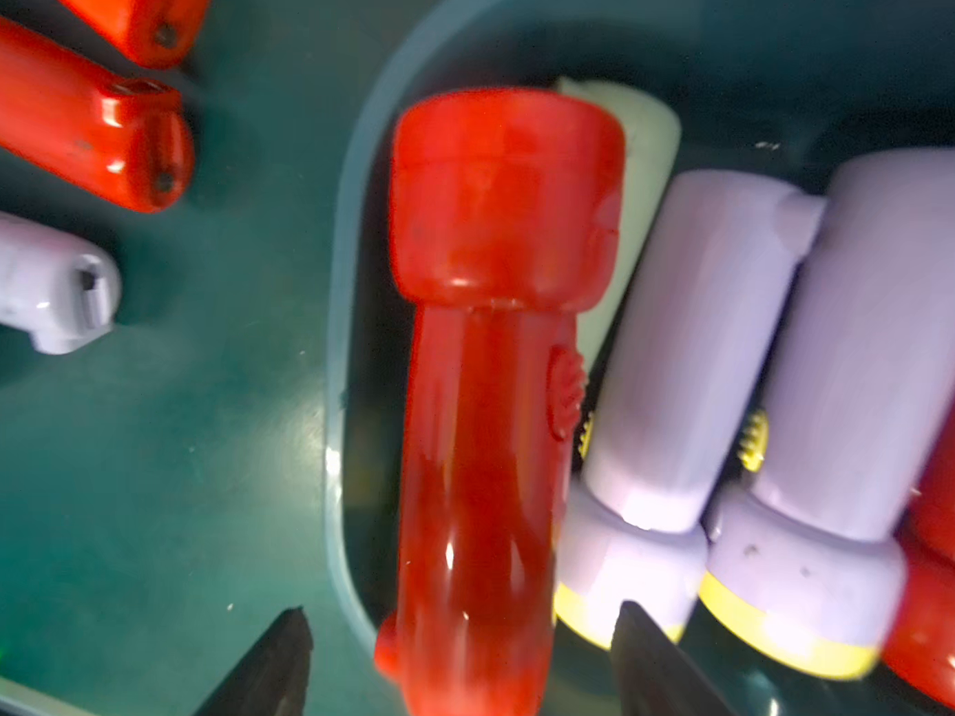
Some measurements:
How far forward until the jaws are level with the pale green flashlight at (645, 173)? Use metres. About 0.059 m.
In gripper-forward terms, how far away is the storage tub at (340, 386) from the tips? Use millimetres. About 30 mm.
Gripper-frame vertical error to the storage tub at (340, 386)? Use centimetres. Up by 4.0 cm.
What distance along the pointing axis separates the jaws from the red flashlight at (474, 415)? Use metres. About 0.009 m.
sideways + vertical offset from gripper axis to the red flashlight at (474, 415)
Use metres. Right by 0.005 m and up by 0.045 m.
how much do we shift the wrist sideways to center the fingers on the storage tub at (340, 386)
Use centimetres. Left by 2.4 cm.
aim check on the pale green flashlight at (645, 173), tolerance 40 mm No.
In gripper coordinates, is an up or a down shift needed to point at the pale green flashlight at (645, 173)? Up.
